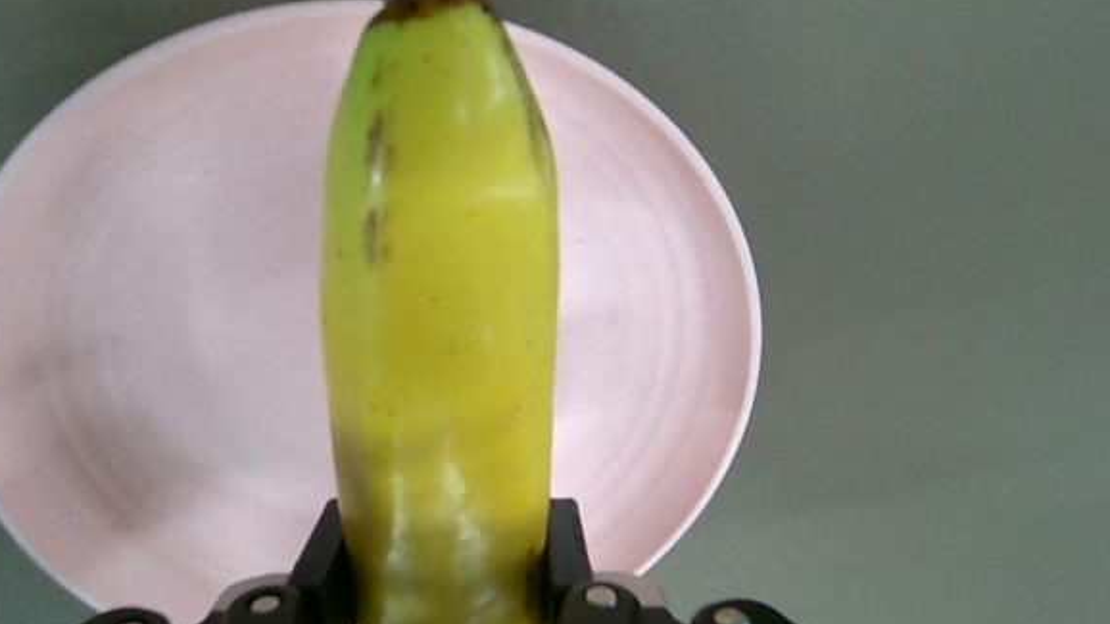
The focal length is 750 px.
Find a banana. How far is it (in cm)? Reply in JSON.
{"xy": [442, 225], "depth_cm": 10.3}
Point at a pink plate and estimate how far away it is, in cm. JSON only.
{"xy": [135, 386], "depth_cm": 19.5}
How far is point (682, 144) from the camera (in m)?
0.162
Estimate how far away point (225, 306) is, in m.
0.190
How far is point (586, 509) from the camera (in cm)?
22.4
